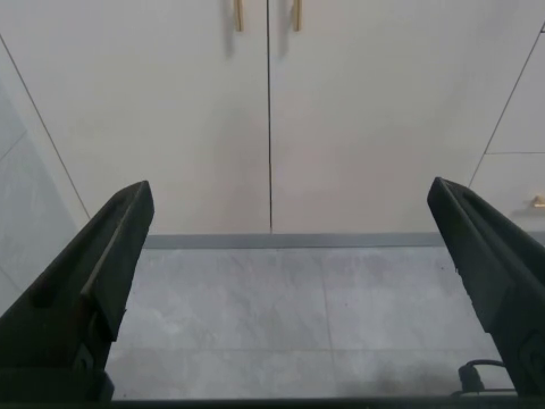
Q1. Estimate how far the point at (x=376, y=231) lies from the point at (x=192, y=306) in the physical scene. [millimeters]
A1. 478 mm

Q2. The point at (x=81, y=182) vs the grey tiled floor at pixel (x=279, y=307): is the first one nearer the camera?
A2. Yes

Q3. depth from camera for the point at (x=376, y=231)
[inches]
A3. 35.3 in

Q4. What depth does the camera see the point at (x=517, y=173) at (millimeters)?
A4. 783 mm

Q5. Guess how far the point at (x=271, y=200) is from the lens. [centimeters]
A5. 82.0 cm

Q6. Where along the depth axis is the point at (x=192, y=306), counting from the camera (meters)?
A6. 0.883 m

